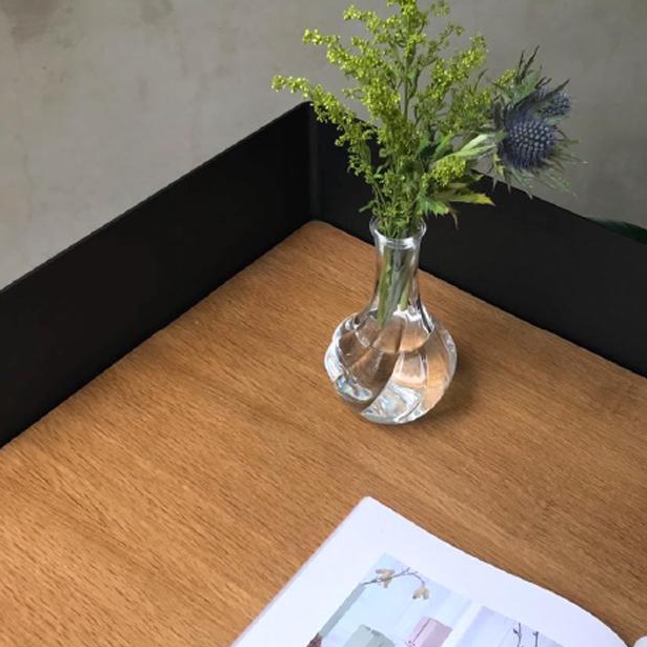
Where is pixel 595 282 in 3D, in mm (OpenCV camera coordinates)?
(247, -37, 926)

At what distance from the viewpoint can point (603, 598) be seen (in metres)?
0.77

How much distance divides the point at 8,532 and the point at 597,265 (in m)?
0.55

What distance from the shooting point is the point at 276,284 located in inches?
40.5

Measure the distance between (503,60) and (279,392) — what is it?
0.94 metres

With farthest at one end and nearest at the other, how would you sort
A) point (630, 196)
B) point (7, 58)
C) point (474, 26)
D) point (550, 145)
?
point (630, 196) > point (474, 26) > point (7, 58) > point (550, 145)

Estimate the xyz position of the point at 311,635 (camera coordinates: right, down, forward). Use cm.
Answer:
(-1, 23, 74)

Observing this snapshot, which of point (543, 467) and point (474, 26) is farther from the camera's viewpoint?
point (474, 26)

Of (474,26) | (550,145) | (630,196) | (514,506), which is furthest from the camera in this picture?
(630,196)

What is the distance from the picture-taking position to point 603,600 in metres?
0.77

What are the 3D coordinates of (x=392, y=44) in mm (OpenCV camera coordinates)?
(48, -194, 710)

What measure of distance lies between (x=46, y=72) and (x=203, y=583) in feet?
2.12

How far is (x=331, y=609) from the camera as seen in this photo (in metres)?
0.75

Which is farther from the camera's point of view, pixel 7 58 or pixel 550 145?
pixel 7 58

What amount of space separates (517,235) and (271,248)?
264 mm

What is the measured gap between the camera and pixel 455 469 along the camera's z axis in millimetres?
855

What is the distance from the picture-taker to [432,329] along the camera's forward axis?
881 mm

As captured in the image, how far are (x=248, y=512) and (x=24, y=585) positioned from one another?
181 millimetres

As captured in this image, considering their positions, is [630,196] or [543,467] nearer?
[543,467]

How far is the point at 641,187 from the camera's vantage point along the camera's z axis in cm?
200

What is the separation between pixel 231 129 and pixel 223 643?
81cm

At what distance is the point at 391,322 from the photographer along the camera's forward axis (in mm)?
858

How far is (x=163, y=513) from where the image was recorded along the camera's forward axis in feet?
2.68
